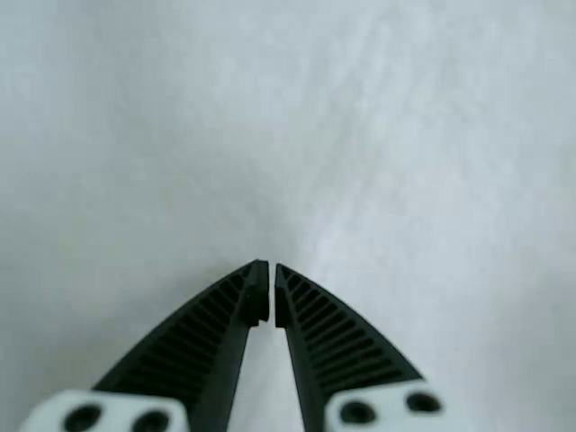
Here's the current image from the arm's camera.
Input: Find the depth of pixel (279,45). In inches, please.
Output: About 5.5 in.
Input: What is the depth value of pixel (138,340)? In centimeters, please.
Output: Roughly 14.5 cm.
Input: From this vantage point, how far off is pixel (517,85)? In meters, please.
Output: I'd estimate 0.132 m.
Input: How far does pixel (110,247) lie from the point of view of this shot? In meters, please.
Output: About 0.147 m from the camera.
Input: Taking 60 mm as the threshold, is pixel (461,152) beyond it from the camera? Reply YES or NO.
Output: YES
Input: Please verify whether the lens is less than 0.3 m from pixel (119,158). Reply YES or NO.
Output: YES
